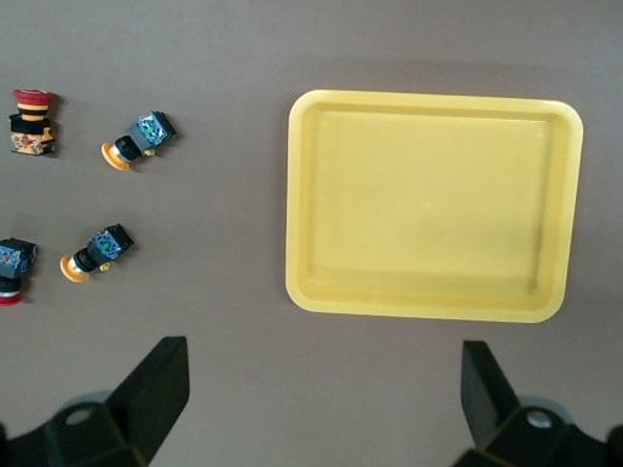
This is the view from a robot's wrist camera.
the yellow tray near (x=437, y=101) target offset from the jaw tips: right 10.0 cm, then up 10.5 cm, then forward 37.8 cm
